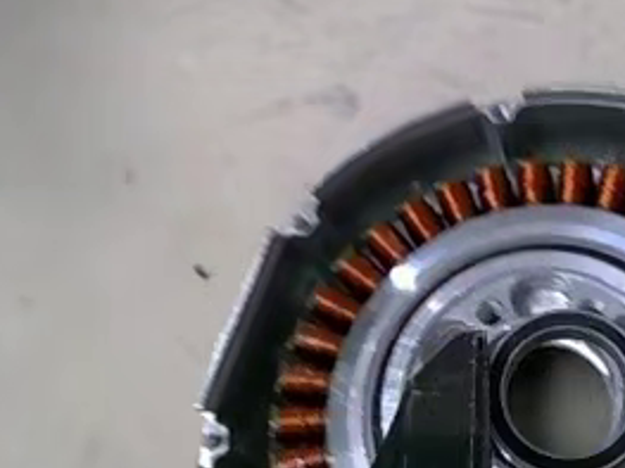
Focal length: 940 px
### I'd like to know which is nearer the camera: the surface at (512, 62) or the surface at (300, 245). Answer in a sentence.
In the comparison between the surface at (512, 62) and the surface at (300, 245), the closer to the camera is the surface at (300, 245).

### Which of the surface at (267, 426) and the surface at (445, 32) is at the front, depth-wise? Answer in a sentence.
Between the surface at (267, 426) and the surface at (445, 32), the one that comes first in depth is the surface at (267, 426).

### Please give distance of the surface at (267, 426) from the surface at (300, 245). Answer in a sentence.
The distance of the surface at (267, 426) from the surface at (300, 245) is about 24 mm.

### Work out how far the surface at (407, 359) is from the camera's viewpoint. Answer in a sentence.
The surface at (407, 359) sits 118 mm from the camera.

